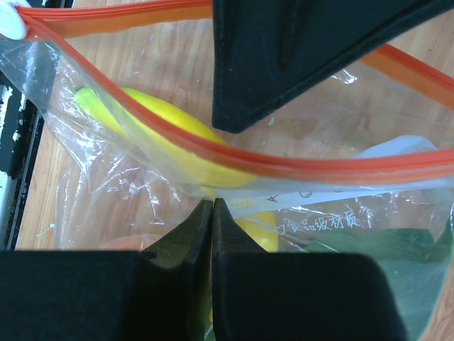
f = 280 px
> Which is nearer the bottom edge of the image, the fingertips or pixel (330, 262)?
Pixel (330, 262)
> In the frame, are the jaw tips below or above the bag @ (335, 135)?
Below
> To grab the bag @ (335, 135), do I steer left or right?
Right
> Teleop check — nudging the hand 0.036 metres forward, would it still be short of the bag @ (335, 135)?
Yes
